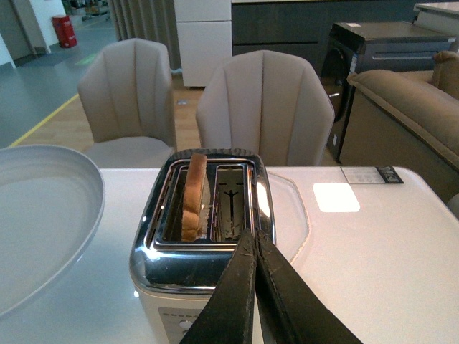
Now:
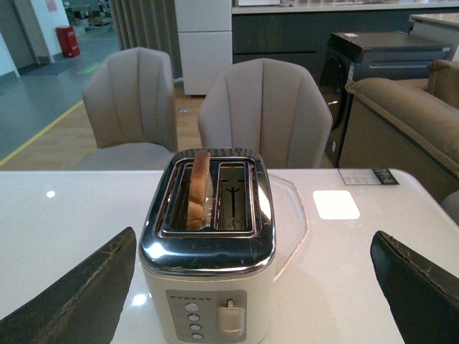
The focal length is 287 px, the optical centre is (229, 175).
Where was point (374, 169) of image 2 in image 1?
[377, 167]
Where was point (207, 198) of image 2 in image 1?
[203, 206]
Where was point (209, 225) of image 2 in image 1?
[204, 236]
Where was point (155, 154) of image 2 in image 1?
[153, 149]
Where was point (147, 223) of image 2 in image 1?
[139, 233]
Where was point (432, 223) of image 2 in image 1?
[437, 224]
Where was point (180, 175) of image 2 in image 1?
[175, 179]
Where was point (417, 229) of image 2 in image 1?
[423, 231]
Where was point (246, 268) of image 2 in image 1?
hidden
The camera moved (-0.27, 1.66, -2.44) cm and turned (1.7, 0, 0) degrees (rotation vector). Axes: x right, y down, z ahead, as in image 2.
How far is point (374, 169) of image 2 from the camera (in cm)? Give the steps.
Match in image 1: (377, 167)
Lens distortion: small
Without the rotation = (377, 167) rotated by (-1.7, 0, 0) degrees = (377, 176)
Shift in y = 176 - 169 = 7 px, too small to triangulate
Depth by eye: about 76.5 cm
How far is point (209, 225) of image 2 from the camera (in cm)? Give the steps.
Match in image 1: (204, 236)
Lens distortion: small
Without the rotation = (204, 236) rotated by (-1.7, 0, 0) degrees = (204, 245)
Shift in y = 245 - 225 = 20 px
Pixels from centre = 245 - 175 = 70 px
Depth = (focal length * move down - pixels from centre * move ahead) / shift = (287 * 1.66 - 70 * (-2.44)) / 20 = (476.42 - (-170.8)) / 20 = 647.22 / 20 = 32.4 cm
